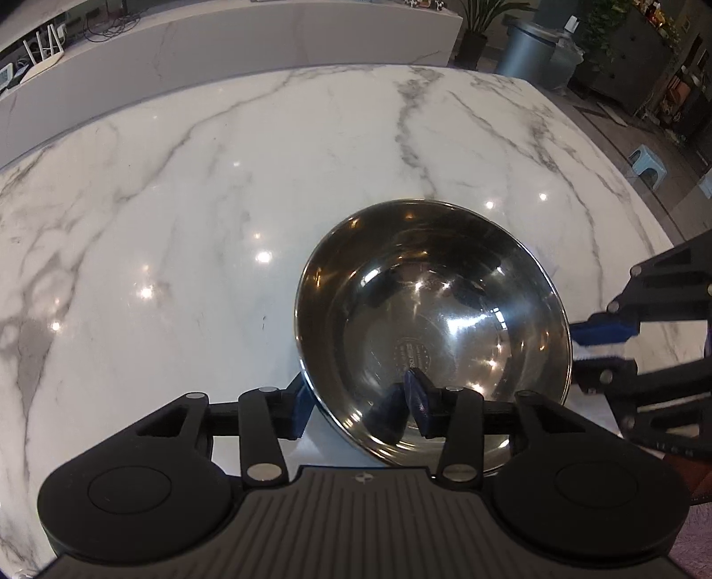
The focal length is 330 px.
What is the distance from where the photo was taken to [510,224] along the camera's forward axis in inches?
10.55

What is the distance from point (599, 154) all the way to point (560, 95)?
1.817m

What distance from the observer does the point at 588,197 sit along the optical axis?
1.070 feet

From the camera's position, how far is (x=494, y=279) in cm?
17.3

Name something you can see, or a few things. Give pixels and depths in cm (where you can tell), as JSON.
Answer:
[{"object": "small blue stool", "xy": [647, 162]}, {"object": "long pale counter", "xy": [266, 40], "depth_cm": 93.2}, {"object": "white router", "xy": [43, 65]}, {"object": "potted plant", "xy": [484, 22], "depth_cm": 115.5}, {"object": "grey round bin", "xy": [529, 48], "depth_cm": 115.3}, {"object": "white marble worktop", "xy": [222, 187], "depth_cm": 23.3}]

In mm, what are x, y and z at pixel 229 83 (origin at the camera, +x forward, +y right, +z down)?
(310, -157, -251)

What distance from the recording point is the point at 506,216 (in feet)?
0.891

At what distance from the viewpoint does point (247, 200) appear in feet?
0.755

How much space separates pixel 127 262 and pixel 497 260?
239 mm

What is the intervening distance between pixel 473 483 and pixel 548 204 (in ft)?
1.064

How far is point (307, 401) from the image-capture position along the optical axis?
0.119 meters

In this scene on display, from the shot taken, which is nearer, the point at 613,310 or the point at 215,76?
the point at 613,310

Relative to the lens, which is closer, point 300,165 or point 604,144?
point 300,165

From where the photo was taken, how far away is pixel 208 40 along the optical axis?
826mm

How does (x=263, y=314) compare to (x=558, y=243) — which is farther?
(x=558, y=243)

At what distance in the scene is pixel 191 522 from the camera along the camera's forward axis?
0.040 m

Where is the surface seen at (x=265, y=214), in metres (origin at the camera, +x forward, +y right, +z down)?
(0.227, -0.069, -0.058)

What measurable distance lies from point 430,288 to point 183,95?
349mm
